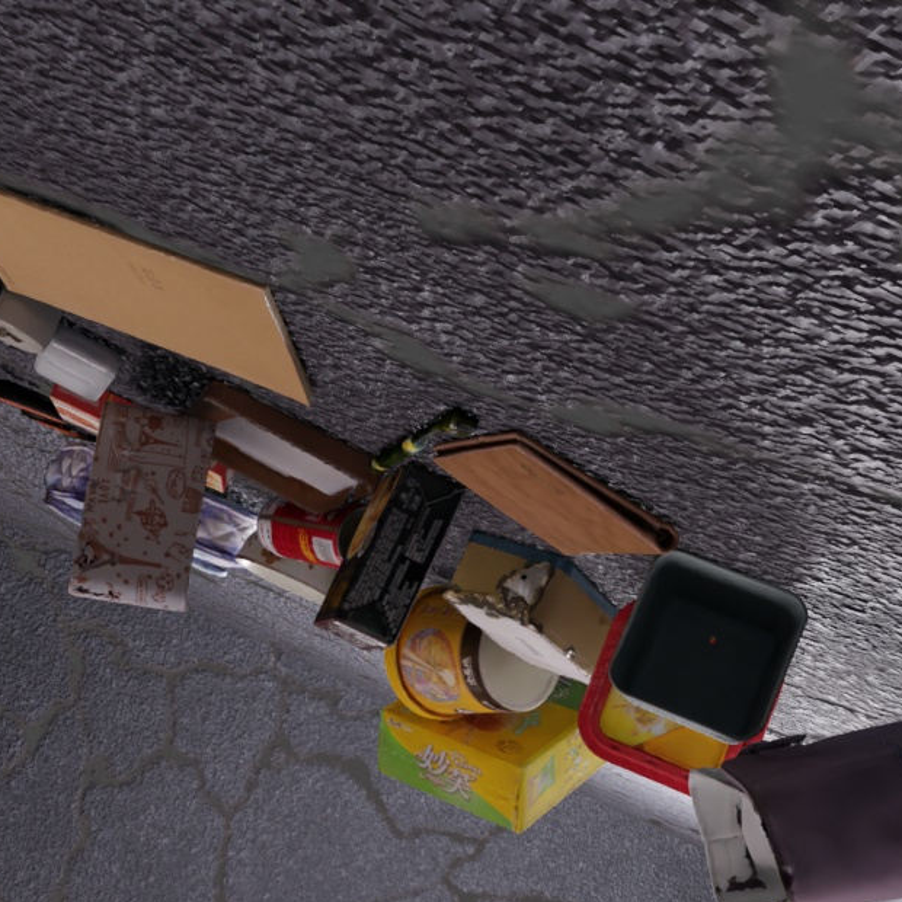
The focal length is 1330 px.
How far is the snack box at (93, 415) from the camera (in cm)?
108.7
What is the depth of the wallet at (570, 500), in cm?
74.6
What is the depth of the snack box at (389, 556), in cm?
89.3
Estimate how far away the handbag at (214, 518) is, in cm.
127.5
